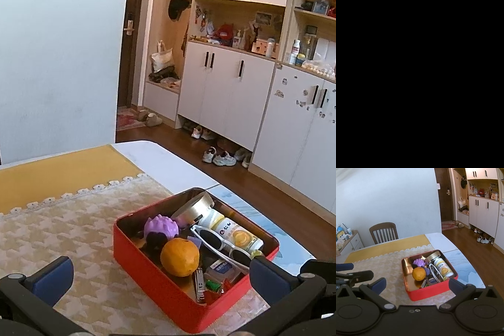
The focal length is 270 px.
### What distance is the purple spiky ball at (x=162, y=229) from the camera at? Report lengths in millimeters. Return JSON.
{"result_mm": 388}

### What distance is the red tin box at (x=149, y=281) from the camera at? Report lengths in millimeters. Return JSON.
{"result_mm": 322}

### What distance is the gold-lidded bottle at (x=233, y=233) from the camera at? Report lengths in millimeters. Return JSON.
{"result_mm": 397}

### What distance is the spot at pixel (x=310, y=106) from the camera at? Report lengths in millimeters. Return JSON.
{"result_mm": 1750}

